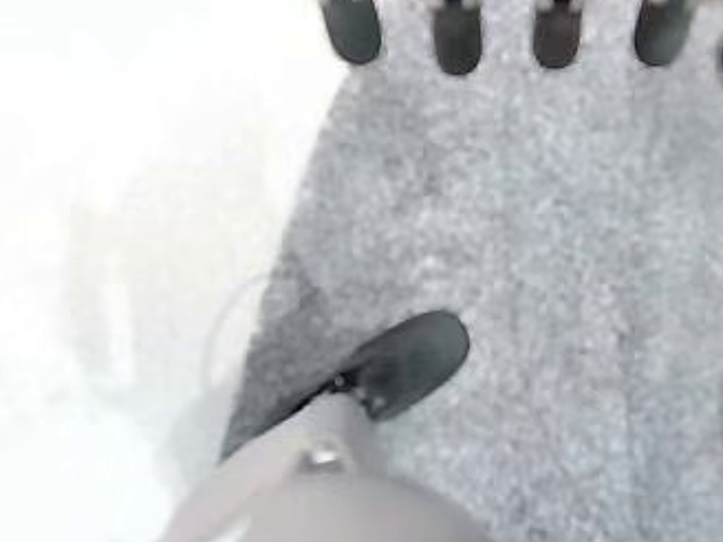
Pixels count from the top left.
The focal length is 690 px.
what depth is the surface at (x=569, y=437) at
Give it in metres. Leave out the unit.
0.613

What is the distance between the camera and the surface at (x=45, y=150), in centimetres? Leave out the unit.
71.4

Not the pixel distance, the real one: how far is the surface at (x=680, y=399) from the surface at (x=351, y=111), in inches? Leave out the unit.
16.4

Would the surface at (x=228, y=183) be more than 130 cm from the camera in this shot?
no

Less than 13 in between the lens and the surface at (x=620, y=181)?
no

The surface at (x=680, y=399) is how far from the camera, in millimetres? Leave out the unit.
605

